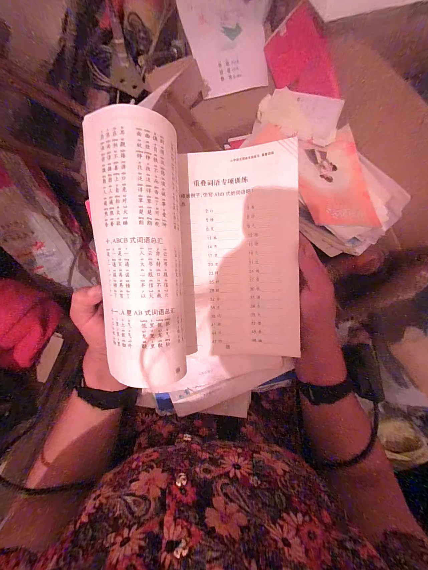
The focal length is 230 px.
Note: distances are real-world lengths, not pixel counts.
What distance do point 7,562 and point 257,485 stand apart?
0.209m

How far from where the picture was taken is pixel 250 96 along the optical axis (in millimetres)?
562

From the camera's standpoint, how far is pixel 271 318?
286 millimetres

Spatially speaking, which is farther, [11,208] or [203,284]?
[11,208]

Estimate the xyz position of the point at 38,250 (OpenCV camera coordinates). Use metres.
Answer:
(-0.381, -0.075, 0.492)

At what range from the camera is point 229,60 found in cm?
52.8

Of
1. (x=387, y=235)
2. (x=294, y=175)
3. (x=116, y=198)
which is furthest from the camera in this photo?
(x=387, y=235)

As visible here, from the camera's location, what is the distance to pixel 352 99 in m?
0.487

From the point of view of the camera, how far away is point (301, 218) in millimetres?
446

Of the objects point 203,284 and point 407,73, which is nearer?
point 203,284

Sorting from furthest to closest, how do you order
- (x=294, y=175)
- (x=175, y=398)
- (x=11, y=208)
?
(x=11, y=208), (x=175, y=398), (x=294, y=175)

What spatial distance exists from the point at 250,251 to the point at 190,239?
7.7cm

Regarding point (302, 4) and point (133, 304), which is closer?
point (133, 304)

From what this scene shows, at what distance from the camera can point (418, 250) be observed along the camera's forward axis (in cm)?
45.9

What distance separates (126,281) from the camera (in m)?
0.210

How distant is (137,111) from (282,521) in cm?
36.8

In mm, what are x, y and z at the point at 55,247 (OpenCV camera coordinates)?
(-352, -84, 502)

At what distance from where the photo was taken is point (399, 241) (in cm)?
49.5

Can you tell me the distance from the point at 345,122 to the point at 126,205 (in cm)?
57.2

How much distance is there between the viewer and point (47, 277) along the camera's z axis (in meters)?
0.519

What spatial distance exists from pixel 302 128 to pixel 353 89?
11.3cm

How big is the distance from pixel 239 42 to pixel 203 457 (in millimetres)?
799

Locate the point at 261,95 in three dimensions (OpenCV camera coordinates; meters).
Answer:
(0.120, -0.476, 0.567)
